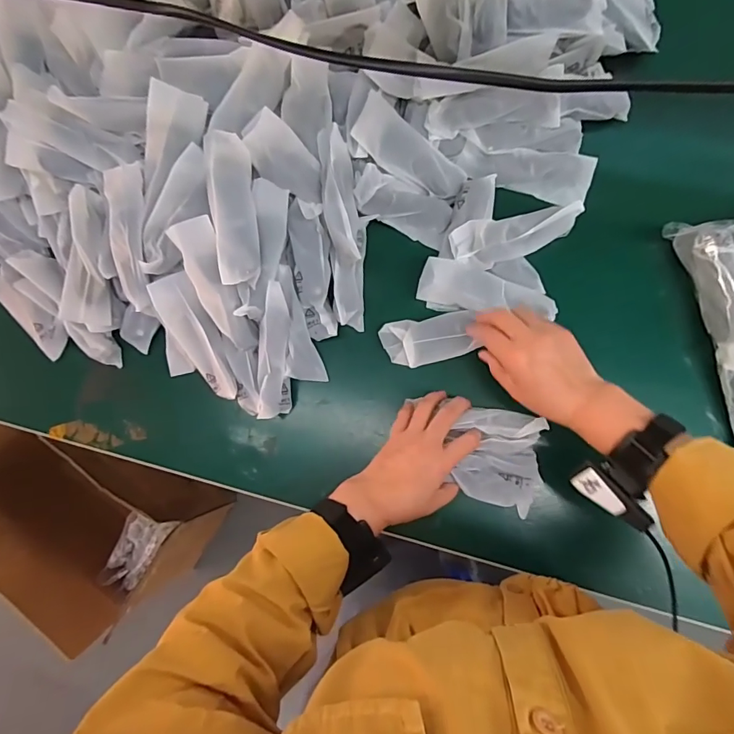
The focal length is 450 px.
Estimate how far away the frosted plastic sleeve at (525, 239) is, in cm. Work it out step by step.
Opposite edges: (448, 235), (583, 211)
True span ≈ 15.4 cm
Span in pixels = √((583 - 448)² + (235 - 211)²) = 137 px
Depth = focal length · true span / span in pixels = 450 · 15.4 / 137 = 50.6 cm
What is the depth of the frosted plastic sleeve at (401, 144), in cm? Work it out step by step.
Opposite edges: (361, 111), (454, 197)
True span ≈ 14.0 cm
Span in pixels = √((454 - 361)² + (197 - 111)²) = 127 px
Depth = focal length · true span / span in pixels = 450 · 14.0 / 127 = 49.6 cm
